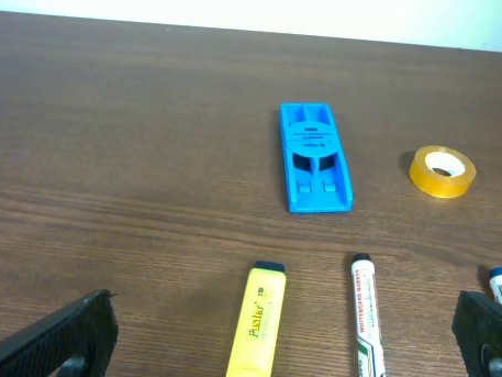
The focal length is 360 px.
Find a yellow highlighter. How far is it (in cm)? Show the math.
Position in the image: (260, 312)
Edges: (240, 317), (278, 325)
Apparent size = √((278 − 240)² + (325 − 317)²) = 39 px
True size ≈ 2.5 cm
Depth = focal length × true size ÷ apparent size = 360 × 2.5 ÷ 39 = 23.1 cm
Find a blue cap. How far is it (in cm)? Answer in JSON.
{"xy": [497, 272], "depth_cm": 25.8}
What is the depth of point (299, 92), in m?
0.451
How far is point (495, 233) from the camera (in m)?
0.301
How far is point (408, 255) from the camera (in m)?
0.281
